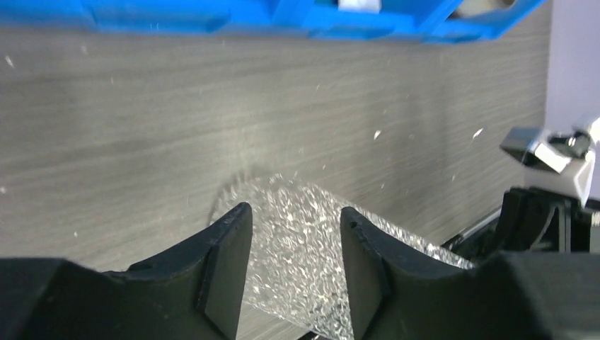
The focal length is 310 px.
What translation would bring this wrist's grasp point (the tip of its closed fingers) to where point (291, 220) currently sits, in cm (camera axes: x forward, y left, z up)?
(14.7, 0.5, -2.9)

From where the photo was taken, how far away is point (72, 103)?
0.19 meters

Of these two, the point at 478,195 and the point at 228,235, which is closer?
the point at 228,235

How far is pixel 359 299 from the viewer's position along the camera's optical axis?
9.7 cm

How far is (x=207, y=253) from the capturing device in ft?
0.27

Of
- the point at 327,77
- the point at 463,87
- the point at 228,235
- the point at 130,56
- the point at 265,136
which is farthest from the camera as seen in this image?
the point at 463,87

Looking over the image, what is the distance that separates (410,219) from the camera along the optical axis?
408 millimetres

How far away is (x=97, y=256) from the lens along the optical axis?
20.7 centimetres

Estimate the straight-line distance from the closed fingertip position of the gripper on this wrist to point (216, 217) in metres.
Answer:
0.12

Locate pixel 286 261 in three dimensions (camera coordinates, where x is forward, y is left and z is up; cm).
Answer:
(30.0, 1.3, -8.7)

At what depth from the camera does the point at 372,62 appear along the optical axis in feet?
1.08

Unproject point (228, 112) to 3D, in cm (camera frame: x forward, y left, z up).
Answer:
(24.7, 5.7, 4.8)

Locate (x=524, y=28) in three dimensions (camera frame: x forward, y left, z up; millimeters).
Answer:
(529, -393, 251)

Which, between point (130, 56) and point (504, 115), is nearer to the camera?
point (130, 56)

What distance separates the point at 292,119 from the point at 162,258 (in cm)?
21.7

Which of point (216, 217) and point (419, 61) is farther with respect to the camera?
point (419, 61)

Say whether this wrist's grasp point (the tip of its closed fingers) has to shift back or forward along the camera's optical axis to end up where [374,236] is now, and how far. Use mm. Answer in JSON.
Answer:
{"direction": "back", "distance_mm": 51}

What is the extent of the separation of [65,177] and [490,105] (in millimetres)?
560

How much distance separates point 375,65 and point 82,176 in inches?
11.37

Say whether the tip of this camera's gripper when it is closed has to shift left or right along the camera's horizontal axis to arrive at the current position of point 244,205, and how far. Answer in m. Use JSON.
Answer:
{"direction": "left", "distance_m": 0.022}

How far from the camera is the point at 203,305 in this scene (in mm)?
73

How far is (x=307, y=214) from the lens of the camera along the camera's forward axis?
307 mm

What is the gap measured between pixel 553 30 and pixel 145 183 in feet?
2.53

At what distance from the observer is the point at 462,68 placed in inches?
17.02

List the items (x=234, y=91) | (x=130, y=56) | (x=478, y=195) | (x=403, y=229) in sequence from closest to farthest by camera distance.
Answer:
1. (x=130, y=56)
2. (x=234, y=91)
3. (x=403, y=229)
4. (x=478, y=195)

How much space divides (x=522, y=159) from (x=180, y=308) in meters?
0.32
